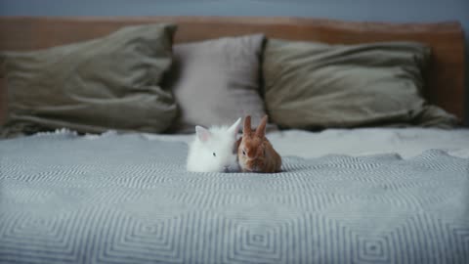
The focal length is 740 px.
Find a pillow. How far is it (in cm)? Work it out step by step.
Location: (347, 84)
Endpoints: (265, 78), (454, 117)
Size in the image = √((454 − 265)² + (117 − 78)²) = 193 px
Real size ≈ 70.1 cm
Distance = focal length × real size ÷ size in the image = 740 × 70.1 ÷ 193 = 268.8 cm
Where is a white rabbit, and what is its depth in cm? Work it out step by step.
Location: (214, 149)
Endpoints: (188, 169), (240, 121)
Size in the image = √((240 − 188)² + (169 − 121)²) = 71 px
Real size ≈ 16.9 cm
Distance = focal length × real size ÷ size in the image = 740 × 16.9 ÷ 71 = 176.1 cm
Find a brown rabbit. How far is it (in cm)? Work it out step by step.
Location: (257, 150)
Endpoints: (245, 117), (265, 172)
Size in the image = √((265 − 245)² + (172 − 117)²) = 59 px
Real size ≈ 13.2 cm
Distance = focal length × real size ÷ size in the image = 740 × 13.2 ÷ 59 = 165.6 cm
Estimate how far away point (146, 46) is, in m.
2.682
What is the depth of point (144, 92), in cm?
262.4
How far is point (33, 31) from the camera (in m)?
2.983
